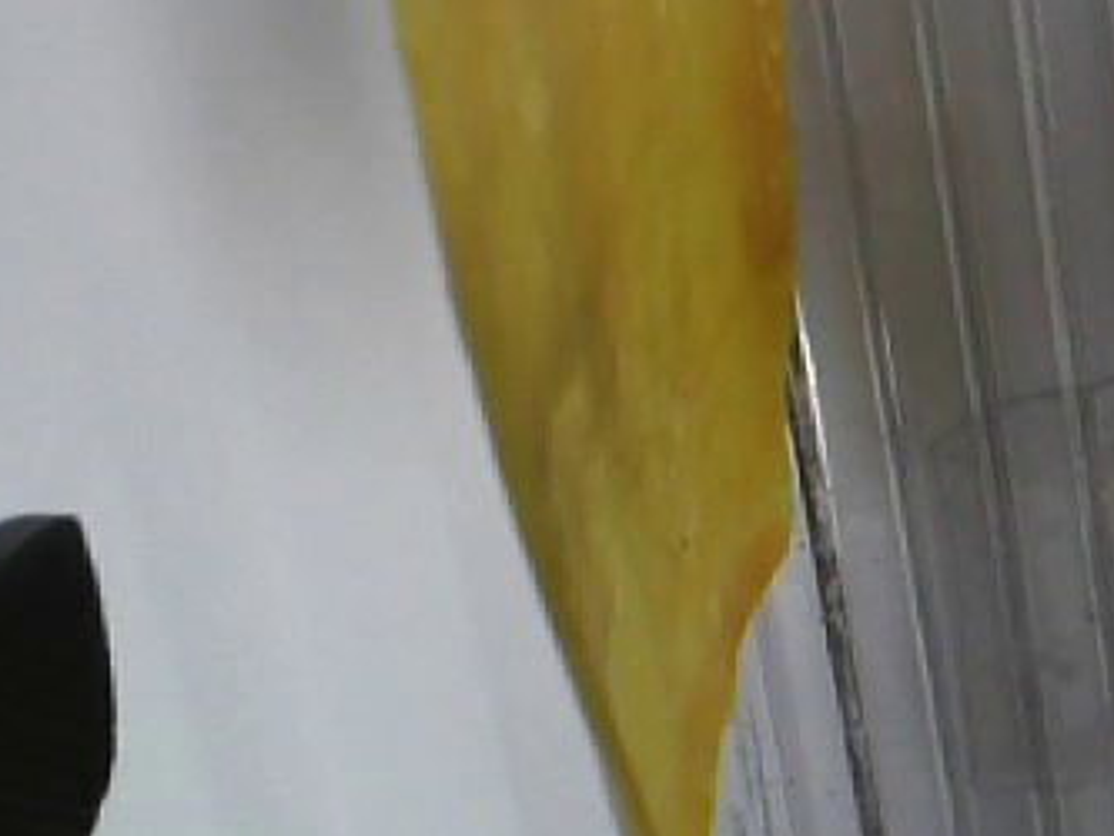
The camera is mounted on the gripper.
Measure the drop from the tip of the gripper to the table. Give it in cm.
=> To bring its tips level with the table, the hand must descend 7.7 cm.
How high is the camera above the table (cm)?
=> The camera is 18.7 cm above the table.
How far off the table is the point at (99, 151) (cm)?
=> The point at (99, 151) is 0.0 cm above the table.
